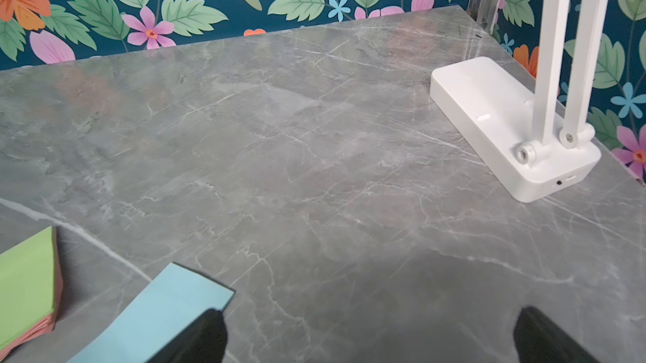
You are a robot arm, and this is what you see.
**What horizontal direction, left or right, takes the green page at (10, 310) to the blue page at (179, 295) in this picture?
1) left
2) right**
2

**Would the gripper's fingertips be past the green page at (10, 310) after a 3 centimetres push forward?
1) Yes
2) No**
2

